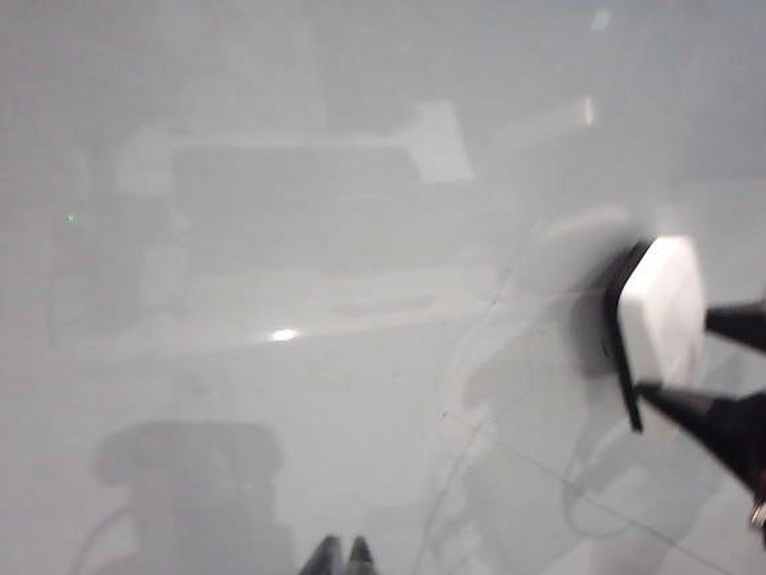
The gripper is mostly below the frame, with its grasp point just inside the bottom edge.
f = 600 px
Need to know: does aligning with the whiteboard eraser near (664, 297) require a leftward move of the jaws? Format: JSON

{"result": false}

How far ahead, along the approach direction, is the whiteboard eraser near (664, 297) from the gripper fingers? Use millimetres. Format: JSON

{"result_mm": 228}

